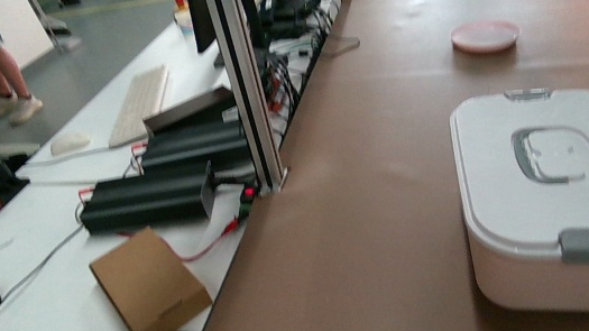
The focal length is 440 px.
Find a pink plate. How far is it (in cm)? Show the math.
Pixel: (484, 37)
Edge pixels: (451, 37), (517, 37)
Apparent size = 517 - 451 = 66 px
Physical size ≈ 16.8 cm
Distance from the camera = focal length × physical size / apparent size = 440 × 16.8 / 66 = 112.0 cm
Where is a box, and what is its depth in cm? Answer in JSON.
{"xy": [548, 209], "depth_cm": 49.0}
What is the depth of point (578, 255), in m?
0.438
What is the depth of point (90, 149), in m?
1.138
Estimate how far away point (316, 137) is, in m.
0.977
